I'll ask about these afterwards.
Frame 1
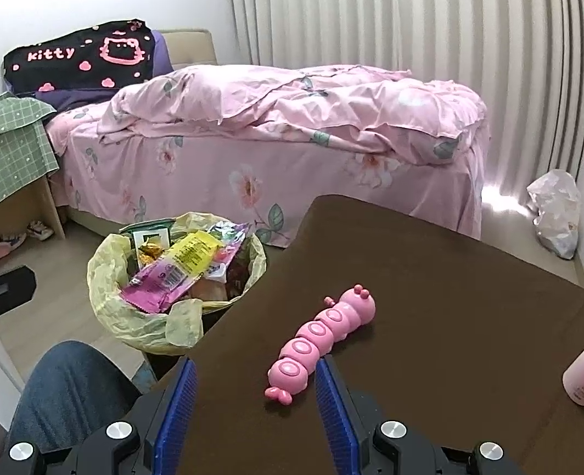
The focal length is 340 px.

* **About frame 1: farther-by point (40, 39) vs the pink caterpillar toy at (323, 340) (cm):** 104.1
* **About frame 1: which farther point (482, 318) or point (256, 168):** point (256, 168)
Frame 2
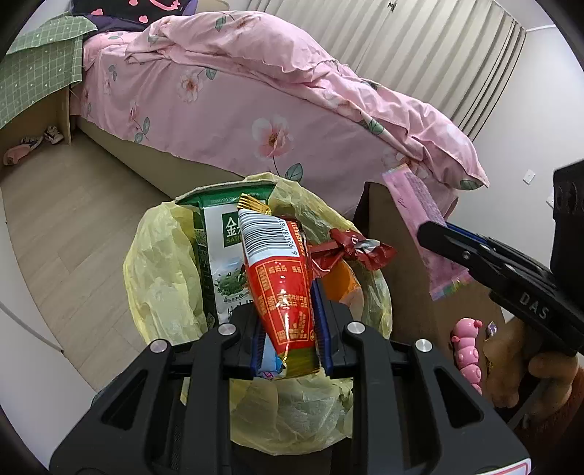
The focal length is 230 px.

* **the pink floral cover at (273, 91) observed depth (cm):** 44.0
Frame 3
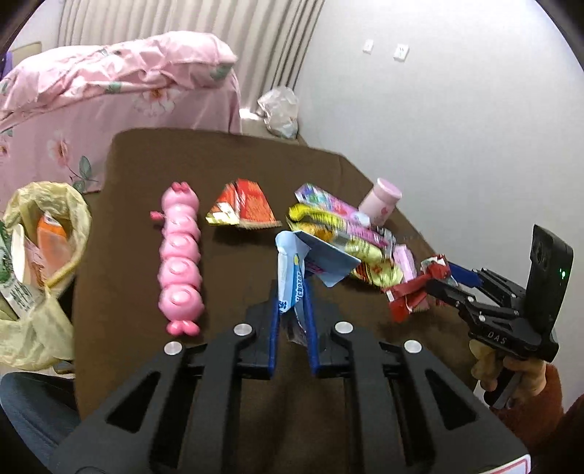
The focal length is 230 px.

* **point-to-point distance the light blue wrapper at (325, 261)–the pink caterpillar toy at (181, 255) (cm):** 11.0
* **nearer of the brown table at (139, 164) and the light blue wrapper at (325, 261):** light blue wrapper
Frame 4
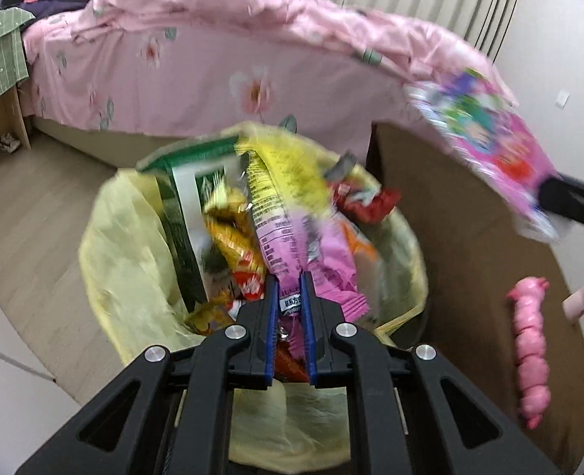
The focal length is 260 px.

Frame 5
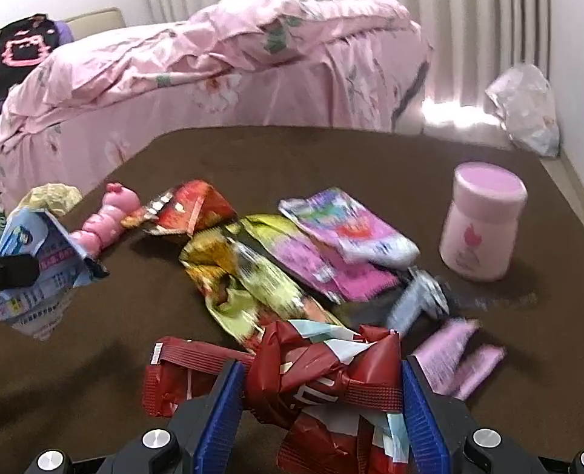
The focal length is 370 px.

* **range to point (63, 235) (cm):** 17.4
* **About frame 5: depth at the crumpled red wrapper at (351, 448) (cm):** 9.9
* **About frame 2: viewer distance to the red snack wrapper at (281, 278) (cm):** 8.6
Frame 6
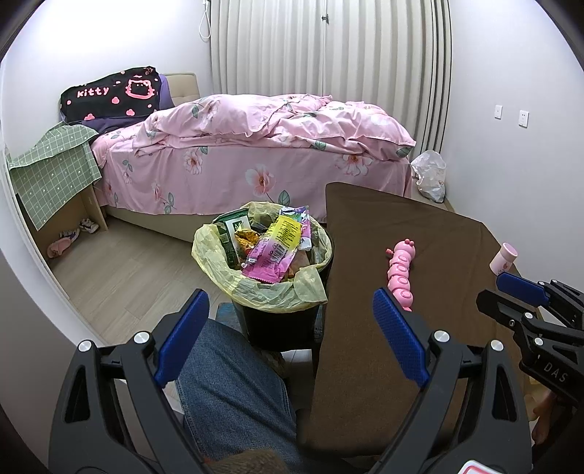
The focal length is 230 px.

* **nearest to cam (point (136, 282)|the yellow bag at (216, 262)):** yellow bag at (216, 262)
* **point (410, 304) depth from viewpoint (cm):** 25.7
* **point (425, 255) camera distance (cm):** 36.8
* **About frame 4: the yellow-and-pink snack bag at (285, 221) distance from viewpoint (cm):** 12.8
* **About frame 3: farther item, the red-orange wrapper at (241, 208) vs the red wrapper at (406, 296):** red-orange wrapper
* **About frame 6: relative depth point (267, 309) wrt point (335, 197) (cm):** -23.5
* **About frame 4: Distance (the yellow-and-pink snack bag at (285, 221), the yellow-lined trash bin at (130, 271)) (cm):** 8.3
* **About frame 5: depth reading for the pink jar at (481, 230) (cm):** 21.7
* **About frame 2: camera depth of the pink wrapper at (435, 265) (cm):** 12.9
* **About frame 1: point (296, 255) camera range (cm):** 42.4
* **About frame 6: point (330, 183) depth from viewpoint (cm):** 58.7
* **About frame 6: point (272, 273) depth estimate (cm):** 32.8
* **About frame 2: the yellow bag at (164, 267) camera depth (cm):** 12.5
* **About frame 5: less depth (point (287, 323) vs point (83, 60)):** point (287, 323)
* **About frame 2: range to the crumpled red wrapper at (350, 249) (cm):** 21.5
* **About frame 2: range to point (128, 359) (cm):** 41.9
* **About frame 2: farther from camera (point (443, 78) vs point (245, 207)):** point (443, 78)
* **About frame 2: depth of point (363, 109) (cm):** 41.4
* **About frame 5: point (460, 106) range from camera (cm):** 200.0
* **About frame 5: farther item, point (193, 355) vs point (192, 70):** point (192, 70)
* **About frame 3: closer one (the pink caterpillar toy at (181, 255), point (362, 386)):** point (362, 386)
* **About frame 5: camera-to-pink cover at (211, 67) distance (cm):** 57.0
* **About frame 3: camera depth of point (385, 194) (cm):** 32.7
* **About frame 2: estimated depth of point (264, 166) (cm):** 55.6
